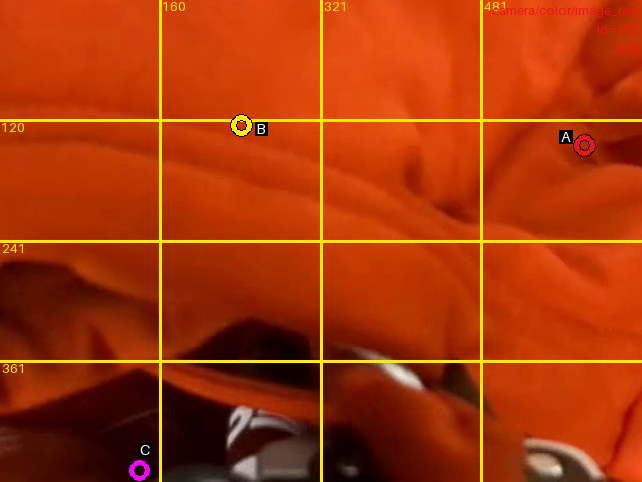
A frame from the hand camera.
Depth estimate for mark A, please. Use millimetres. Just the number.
182
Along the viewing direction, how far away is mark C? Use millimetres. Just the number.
151
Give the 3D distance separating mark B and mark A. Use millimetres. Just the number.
77
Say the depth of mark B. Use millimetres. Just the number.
130
